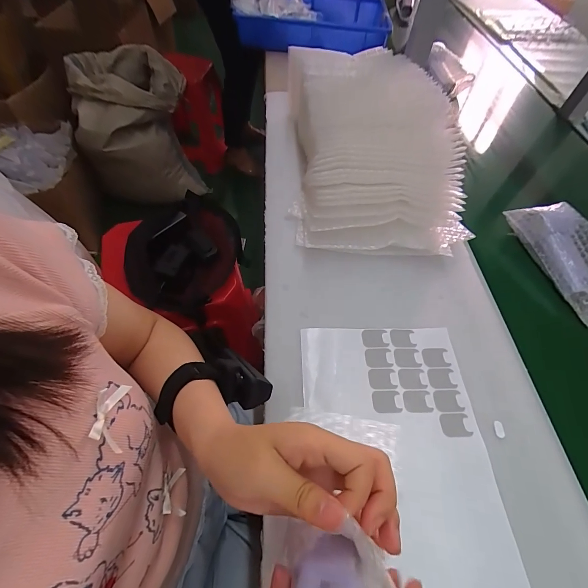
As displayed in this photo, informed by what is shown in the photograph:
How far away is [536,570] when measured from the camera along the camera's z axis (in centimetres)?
31.7

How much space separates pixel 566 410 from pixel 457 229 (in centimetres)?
30.6

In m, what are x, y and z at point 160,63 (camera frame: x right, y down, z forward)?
(-0.540, -0.935, 1.247)

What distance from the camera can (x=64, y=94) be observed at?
1.275 m

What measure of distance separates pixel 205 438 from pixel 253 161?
68.30 inches

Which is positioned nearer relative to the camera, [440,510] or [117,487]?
[117,487]

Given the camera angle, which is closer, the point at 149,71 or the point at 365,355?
the point at 365,355

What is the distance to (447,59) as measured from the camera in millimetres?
773

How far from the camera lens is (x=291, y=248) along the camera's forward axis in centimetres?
46.6

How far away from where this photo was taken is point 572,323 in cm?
45.0

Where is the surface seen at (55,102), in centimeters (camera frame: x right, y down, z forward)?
(-98.9, -79.1, 127.3)

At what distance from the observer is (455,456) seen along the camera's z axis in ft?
1.059

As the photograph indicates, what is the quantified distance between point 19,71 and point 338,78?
148.1cm

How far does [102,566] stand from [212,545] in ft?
0.815

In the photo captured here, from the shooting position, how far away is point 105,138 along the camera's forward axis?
3.841 ft

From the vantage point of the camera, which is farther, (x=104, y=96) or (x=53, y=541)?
(x=104, y=96)

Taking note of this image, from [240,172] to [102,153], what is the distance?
654 millimetres

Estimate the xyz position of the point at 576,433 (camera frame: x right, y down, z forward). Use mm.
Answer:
(400, 197, 436)

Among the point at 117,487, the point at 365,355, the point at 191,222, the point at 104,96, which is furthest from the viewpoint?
the point at 104,96

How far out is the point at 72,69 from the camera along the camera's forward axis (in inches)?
46.09

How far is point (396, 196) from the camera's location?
43.9cm

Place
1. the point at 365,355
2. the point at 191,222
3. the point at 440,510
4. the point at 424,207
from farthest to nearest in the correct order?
the point at 191,222 > the point at 424,207 > the point at 365,355 > the point at 440,510

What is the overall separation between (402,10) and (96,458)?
1.512m
